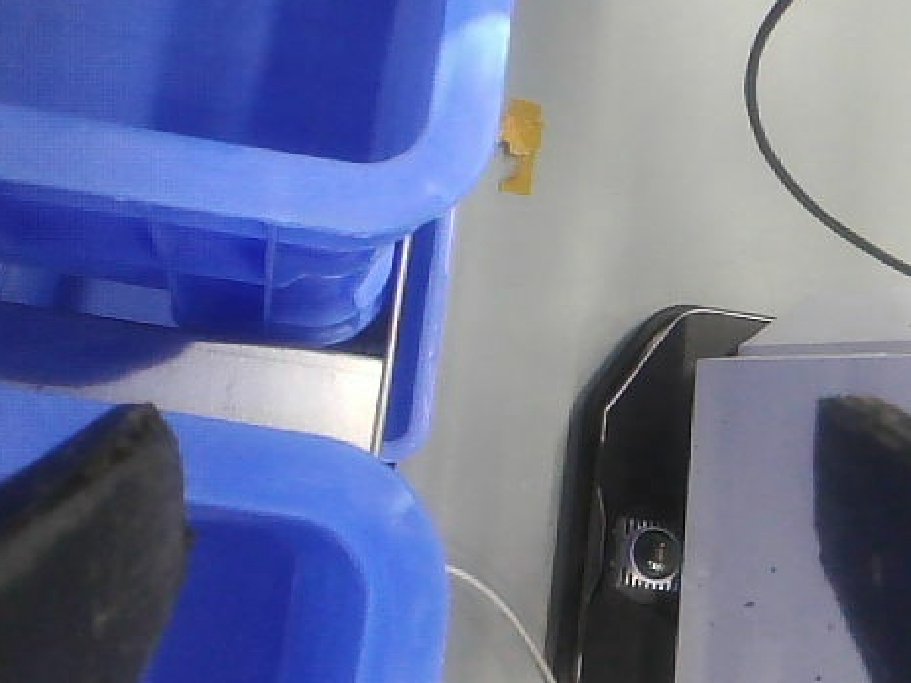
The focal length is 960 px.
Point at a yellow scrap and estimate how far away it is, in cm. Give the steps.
Location: (522, 144)
Endpoints: (511, 191), (529, 100)
Apparent size = √((529 − 511)² + (191 − 100)²) = 93 px
Actual size ≈ 12.2 cm
Distance = focal length × actual size / apparent size = 960 × 12.2 / 93 = 125.9 cm
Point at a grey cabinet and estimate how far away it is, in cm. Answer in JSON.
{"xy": [791, 565], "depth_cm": 74.6}
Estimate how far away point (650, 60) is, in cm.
124.5
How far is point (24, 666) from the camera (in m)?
0.074
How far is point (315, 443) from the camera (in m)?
0.180
